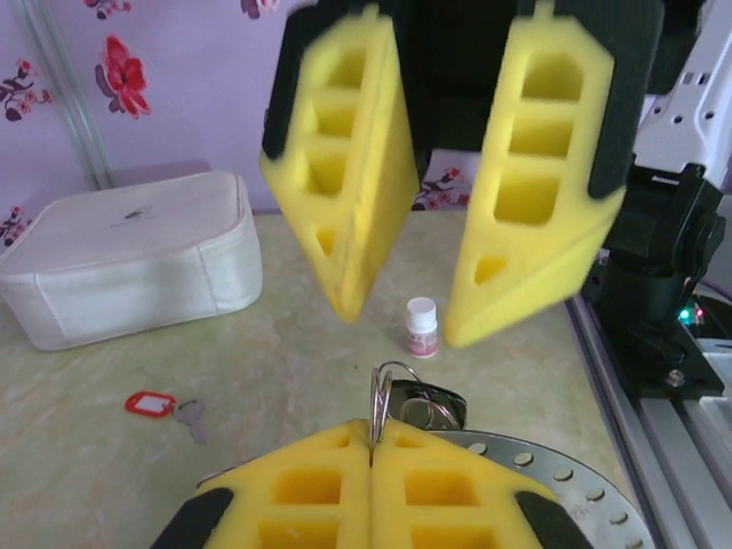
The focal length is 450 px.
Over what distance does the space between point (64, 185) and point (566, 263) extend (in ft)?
2.782

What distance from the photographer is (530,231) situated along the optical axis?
0.082 metres

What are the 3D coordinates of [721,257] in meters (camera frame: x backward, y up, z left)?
(-0.518, 0.019, -0.414)

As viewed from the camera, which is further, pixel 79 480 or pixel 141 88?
pixel 141 88

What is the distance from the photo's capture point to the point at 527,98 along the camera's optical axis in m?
0.091

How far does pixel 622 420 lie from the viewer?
333mm

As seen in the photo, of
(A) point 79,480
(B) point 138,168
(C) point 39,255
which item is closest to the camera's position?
(A) point 79,480

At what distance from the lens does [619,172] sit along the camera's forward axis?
7.8 cm

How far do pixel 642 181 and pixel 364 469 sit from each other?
36.1cm

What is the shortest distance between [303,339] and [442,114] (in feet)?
1.124

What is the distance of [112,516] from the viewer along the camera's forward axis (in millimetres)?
305

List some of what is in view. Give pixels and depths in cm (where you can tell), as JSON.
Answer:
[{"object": "white case", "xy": [127, 269], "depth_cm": 44.4}, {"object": "grey perforated curved plate", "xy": [561, 474]}, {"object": "red-tagged key", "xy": [161, 405], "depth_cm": 38.4}, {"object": "small white-capped bottle", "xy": [422, 327], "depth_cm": 39.3}, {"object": "keyring", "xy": [378, 395]}]

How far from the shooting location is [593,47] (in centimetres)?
8.2

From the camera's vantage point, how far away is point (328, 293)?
3.67 inches

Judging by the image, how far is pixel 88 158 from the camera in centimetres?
76.2

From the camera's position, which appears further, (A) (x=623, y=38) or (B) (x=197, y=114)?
(B) (x=197, y=114)

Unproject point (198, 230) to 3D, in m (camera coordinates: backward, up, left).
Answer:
(-0.478, 0.047, 0.179)

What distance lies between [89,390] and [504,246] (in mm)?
448
